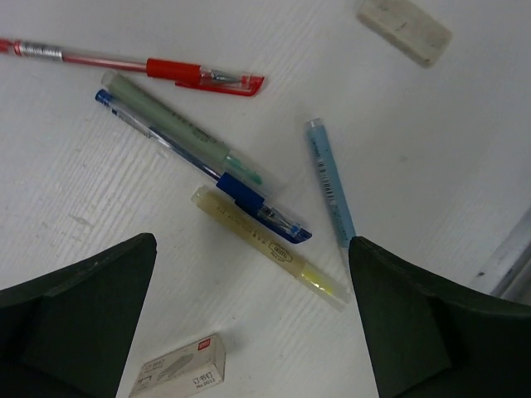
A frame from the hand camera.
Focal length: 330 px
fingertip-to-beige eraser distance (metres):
0.150
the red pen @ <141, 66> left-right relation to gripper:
left
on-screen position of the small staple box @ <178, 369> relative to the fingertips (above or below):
below
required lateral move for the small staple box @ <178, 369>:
left
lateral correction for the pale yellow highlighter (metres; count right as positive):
0.010
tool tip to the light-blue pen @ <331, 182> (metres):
0.074
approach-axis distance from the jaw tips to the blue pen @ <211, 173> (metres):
0.055
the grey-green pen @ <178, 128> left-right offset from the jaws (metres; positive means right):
-0.042
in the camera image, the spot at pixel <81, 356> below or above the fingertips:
below
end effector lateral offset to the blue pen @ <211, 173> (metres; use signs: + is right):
-0.025
